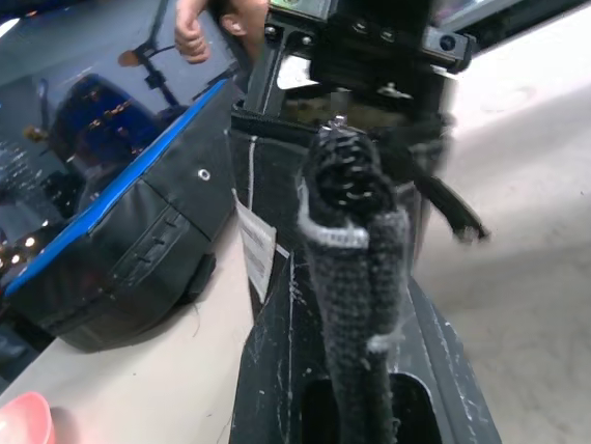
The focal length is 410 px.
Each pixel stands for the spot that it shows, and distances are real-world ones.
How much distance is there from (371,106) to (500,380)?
0.406 ft

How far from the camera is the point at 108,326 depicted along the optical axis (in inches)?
16.11

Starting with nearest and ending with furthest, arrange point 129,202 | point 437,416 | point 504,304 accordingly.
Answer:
point 437,416
point 504,304
point 129,202

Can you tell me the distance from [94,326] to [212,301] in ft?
0.443

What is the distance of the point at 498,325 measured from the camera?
18.9cm

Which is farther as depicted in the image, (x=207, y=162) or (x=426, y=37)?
(x=207, y=162)

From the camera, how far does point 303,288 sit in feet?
0.239

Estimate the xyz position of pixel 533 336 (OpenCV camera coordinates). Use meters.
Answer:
(0.103, 0.050, 0.175)

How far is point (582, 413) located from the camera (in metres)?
0.140

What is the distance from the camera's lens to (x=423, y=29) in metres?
0.126

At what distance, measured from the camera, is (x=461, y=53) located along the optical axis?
5.21 inches

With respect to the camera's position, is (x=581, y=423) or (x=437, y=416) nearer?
(x=437, y=416)

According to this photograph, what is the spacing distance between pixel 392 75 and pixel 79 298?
0.368 meters

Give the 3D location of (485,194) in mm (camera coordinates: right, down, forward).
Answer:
(131, -19, 281)

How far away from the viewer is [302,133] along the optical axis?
11.4 cm

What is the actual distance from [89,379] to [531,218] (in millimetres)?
403

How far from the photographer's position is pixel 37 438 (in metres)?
0.321

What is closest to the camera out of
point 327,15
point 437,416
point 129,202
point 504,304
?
point 437,416

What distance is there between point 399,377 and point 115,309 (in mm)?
380

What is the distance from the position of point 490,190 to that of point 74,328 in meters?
0.419

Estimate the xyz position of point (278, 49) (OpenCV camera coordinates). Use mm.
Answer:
(-5, -55, 131)

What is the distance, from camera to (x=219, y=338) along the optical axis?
0.327 metres

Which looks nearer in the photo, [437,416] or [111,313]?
[437,416]
